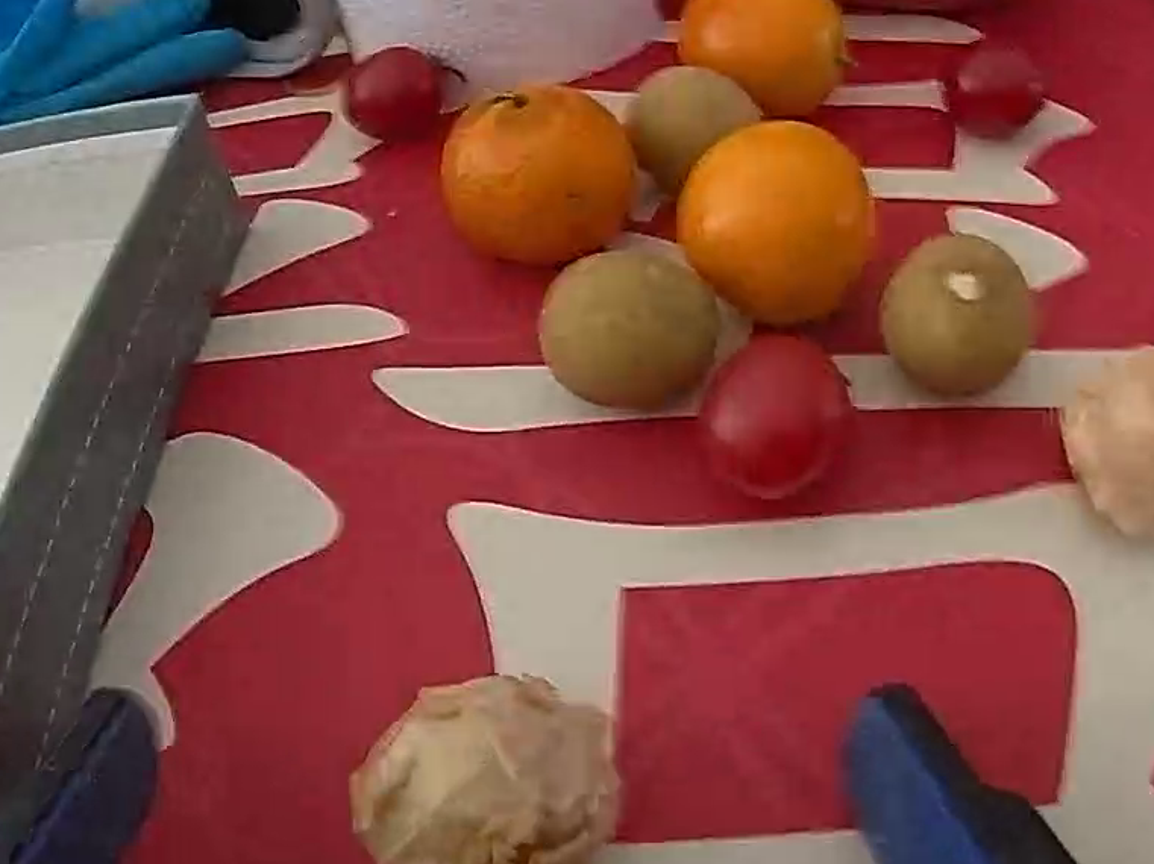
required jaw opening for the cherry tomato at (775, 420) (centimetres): 2
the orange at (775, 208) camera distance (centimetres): 13
